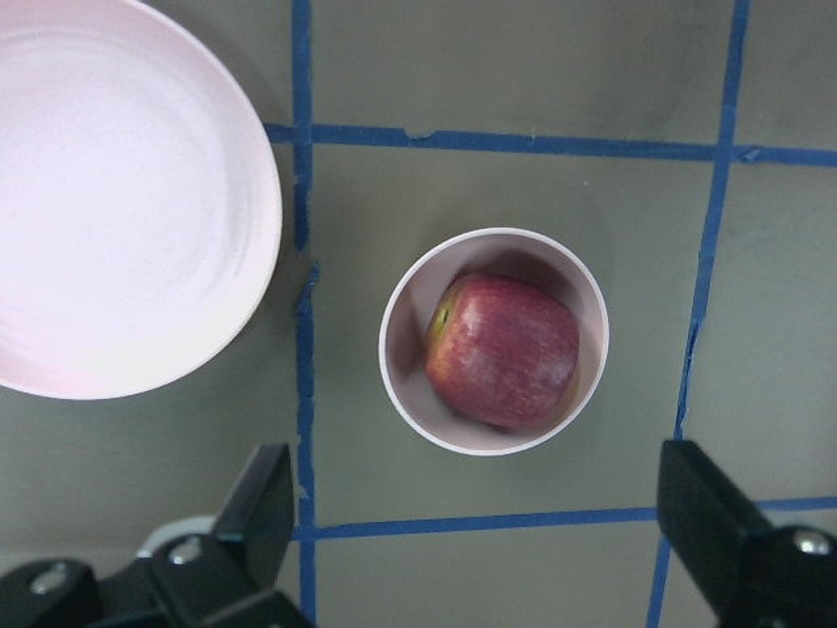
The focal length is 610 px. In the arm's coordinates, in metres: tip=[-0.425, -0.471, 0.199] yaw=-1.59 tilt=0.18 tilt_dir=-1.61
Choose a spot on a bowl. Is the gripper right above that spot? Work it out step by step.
Bowl: at (392, 378)
Spot straight below the gripper: (401, 320)
Error right in the image: about -0.007 m
Error up in the image: about -0.026 m
Image right, in the arm's axes = (cos(yaw), sin(yaw)) = (cos(-1.59), sin(-1.59)) = (-0.019, -1.000)
Image up, in the arm's axes = (-sin(yaw), cos(yaw)) = (1.000, -0.019)
Move = error right * image right + error up * image up = -0.007 * (-0.019, -1.000) + (-0.026) * (1.000, -0.019) = (-0.026, 0.007) m
New position = tip + move = (-0.425, -0.471) + (-0.026, 0.007) = (-0.451, -0.464) m
Length of the move = sqrt((-0.026)^2 + 0.007^2) = 0.027 m
Lined up (within 0.02 m)? 0.027 >= 0.02, so no
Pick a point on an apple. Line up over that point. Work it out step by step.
Apple: at (502, 351)
Spot straight below the gripper: (401, 320)
Error right in the image: about 0.044 m
Error up in the image: about -0.008 m
Image right, in the arm's axes = (cos(yaw), sin(yaw)) = (cos(-1.59), sin(-1.59)) = (-0.019, -1.000)
Image up, in the arm's axes = (-sin(yaw), cos(yaw)) = (1.000, -0.019)
Move = error right * image right + error up * image up = 0.044 * (-0.019, -1.000) + (-0.008) * (1.000, -0.019) = (-0.009, -0.044) m
New position = tip + move = (-0.425, -0.471) + (-0.009, -0.044) = (-0.434, -0.515) m
Length of the move = sqrt((-0.009)^2 + (-0.044)^2) = 0.045 m
Lined up before moving (within 0.02 m)? 0.045 >= 0.02, so no
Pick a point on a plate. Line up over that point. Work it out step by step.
Plate: at (118, 196)
Spot straight below the gripper: (401, 320)
Error right in the image: about -0.141 m
Error up in the image: about 0.067 m
Image right, in the arm's axes = (cos(yaw), sin(yaw)) = (cos(-1.59), sin(-1.59)) = (-0.019, -1.000)
Image up, in the arm's axes = (-sin(yaw), cos(yaw)) = (1.000, -0.019)
Move = error right * image right + error up * image up = -0.141 * (-0.019, -1.000) + 0.067 * (1.000, -0.019) = (0.070, 0.140) m
New position = tip + move = (-0.425, -0.471) + (0.070, 0.140) = (-0.355, -0.331) m
Length of the move = sqrt(0.070^2 + 0.140^2) = 0.157 m
Lined up before moving (within 0.02 m)? 0.157 >= 0.02, so no
